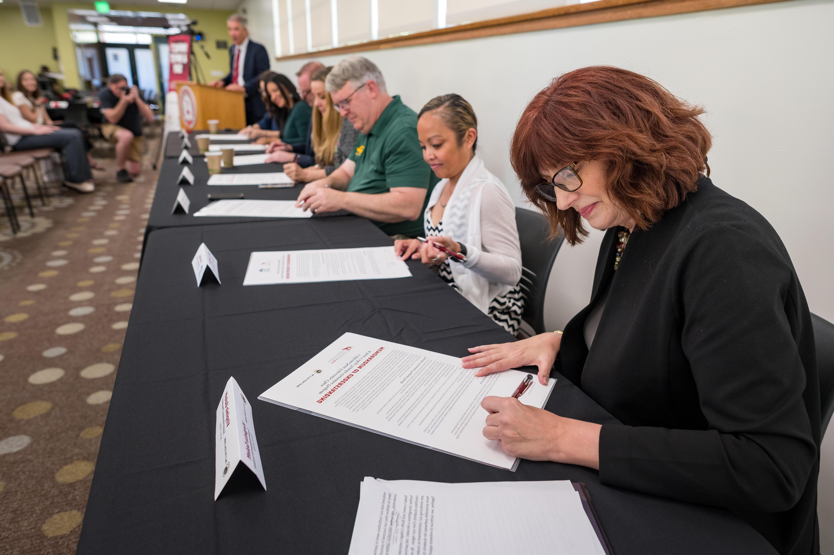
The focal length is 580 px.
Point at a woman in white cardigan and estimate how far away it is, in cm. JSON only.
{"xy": [468, 216], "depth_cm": 149.6}
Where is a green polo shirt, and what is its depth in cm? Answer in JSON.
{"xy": [392, 162], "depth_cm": 186.9}
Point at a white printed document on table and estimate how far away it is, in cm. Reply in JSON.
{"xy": [403, 396], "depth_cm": 87.9}
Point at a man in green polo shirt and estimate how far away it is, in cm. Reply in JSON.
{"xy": [374, 155], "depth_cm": 197.3}
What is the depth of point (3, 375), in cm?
184.5
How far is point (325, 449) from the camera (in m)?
0.79
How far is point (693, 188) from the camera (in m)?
0.84
